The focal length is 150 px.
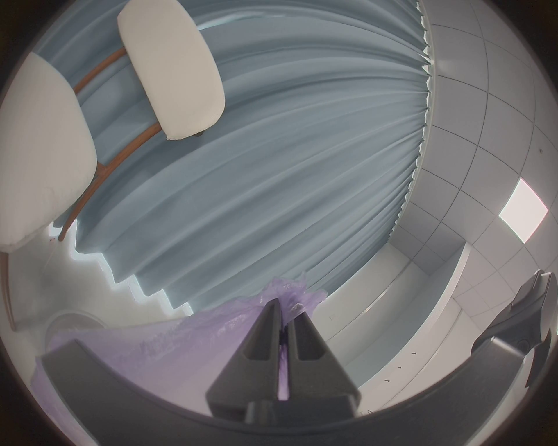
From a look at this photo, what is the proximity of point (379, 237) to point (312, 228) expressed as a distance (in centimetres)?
169.1

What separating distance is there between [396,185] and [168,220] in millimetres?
1904

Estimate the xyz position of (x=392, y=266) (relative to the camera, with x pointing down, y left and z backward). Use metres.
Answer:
(0.766, -2.055, -2.272)

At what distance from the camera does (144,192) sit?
379mm

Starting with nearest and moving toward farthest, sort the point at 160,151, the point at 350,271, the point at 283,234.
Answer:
the point at 160,151 → the point at 283,234 → the point at 350,271

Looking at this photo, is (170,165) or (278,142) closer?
(170,165)

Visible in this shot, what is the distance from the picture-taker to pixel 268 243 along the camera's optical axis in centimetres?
81.5

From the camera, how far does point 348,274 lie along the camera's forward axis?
218.7 cm

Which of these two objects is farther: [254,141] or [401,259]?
[401,259]

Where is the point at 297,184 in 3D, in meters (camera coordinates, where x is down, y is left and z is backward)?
(-0.192, -0.088, -0.705)

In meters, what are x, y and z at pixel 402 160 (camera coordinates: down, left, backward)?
(-0.603, -1.174, -1.110)

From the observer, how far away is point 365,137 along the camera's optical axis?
0.749 m

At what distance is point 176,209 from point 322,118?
27.32 inches

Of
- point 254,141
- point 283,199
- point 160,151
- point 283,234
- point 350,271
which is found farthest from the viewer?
point 350,271

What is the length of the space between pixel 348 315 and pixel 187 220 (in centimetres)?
263.6

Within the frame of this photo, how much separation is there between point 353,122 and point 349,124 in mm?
33

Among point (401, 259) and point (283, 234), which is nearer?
point (283, 234)

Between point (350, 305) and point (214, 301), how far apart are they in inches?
87.92

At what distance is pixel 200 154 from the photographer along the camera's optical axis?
1.328ft

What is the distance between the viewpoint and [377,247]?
7.492 ft

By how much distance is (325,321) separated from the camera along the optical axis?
84.41 inches

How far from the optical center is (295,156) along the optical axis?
575mm

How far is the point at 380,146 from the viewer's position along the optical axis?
0.840m
